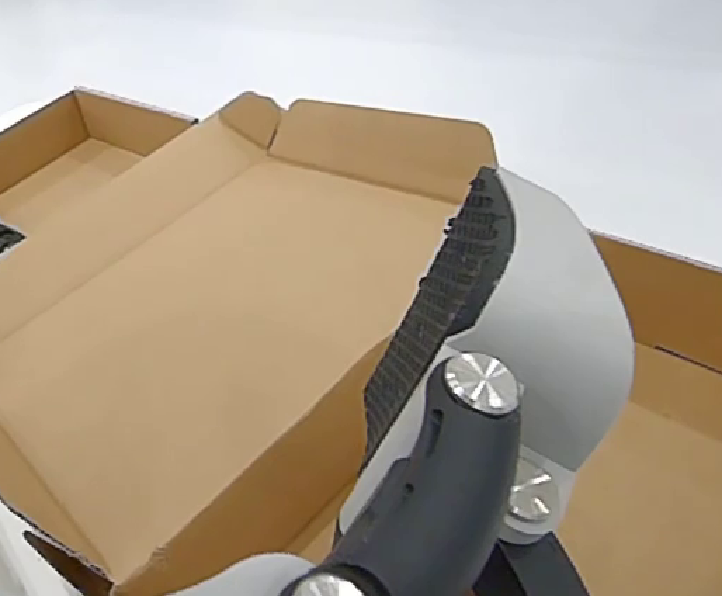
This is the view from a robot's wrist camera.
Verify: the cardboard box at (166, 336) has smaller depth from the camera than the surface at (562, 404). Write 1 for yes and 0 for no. 0
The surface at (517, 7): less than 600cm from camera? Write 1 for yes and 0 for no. 1
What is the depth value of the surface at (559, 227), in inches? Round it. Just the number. 4
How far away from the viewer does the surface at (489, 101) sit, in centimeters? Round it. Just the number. 198
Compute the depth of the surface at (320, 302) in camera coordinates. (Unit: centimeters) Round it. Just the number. 42
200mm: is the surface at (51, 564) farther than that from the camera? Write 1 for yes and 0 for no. 1
